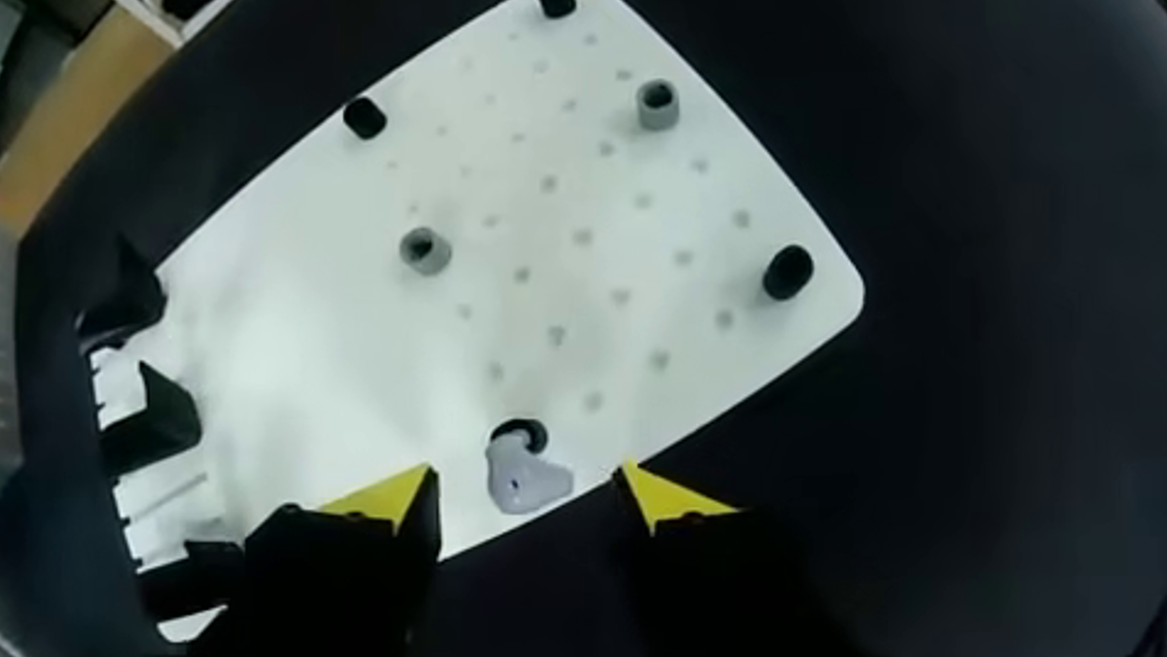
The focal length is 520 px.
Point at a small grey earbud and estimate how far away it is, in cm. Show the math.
Location: (523, 476)
Opposite edges: (488, 488), (543, 455)
Apparent size = sqrt((543 - 488)^2 + (488 - 455)^2) = 64 px
Physical size ≈ 1.3 cm
Depth = focal length * physical size / apparent size = 520 * 1.3 / 64 = 10.6 cm
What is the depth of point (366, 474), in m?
0.141
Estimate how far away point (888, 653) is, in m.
0.091
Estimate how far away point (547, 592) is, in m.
0.126
